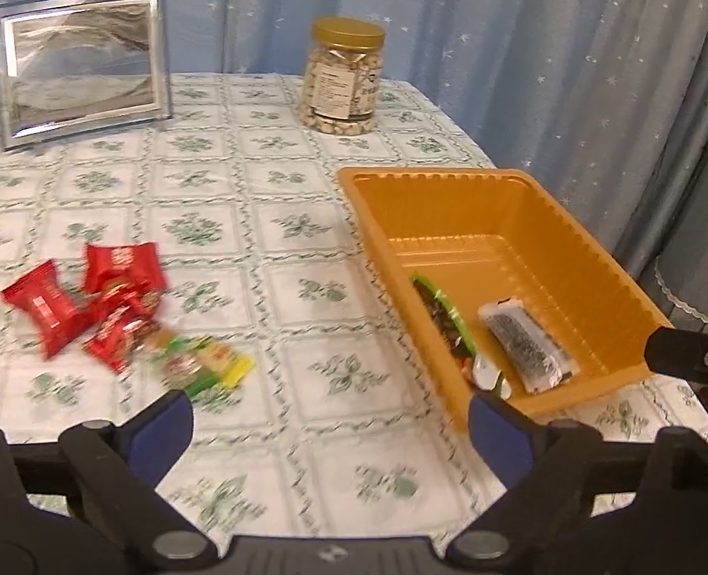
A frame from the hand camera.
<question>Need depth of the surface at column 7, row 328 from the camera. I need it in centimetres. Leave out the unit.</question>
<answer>32.3</answer>
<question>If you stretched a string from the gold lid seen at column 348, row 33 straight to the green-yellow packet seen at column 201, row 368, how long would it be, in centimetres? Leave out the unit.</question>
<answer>45.8</answer>
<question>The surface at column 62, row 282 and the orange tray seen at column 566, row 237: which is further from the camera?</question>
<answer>orange tray seen at column 566, row 237</answer>
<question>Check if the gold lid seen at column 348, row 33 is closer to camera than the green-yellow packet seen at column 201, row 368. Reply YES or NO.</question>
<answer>NO</answer>
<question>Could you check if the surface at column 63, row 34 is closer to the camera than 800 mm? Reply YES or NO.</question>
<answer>YES</answer>
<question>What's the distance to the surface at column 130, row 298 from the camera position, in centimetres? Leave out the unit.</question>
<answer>34.2</answer>
